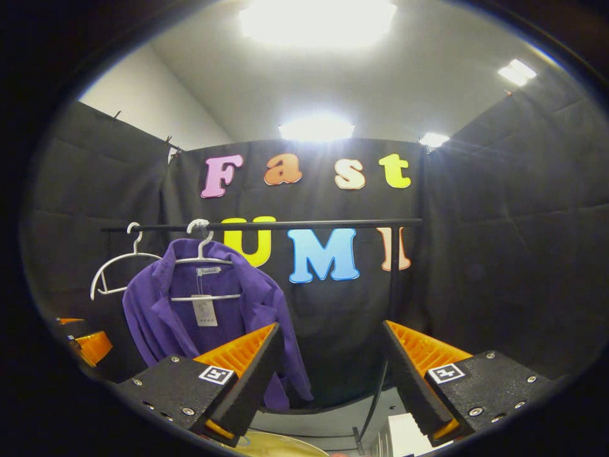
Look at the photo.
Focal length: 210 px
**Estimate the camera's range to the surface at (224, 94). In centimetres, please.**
224 centimetres

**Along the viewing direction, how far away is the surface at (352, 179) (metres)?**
1.13 metres

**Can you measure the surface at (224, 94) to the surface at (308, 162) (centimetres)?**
244 centimetres

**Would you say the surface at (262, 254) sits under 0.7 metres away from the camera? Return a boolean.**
False

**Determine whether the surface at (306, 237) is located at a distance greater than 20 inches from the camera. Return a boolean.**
True

